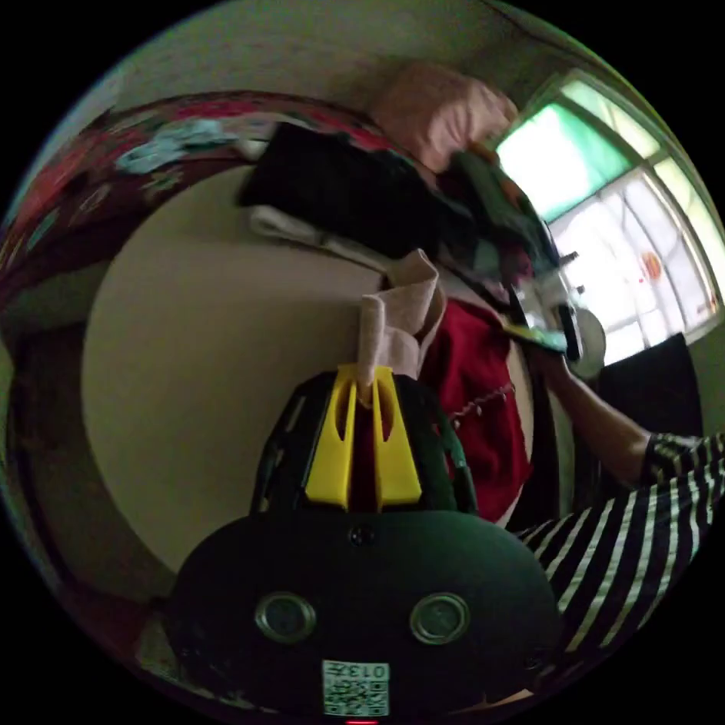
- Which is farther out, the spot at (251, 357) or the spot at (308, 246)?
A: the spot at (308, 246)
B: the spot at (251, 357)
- A
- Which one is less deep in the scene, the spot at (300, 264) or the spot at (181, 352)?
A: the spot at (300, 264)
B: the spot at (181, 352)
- B
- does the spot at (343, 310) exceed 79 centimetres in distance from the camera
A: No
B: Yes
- A
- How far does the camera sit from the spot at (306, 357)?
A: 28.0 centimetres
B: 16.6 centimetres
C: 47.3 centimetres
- A
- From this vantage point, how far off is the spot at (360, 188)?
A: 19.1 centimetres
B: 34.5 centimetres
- B
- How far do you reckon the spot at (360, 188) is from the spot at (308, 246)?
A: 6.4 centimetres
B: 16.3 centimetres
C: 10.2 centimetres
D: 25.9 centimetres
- B
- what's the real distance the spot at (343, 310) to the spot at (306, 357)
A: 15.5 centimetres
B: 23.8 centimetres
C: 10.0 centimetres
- C
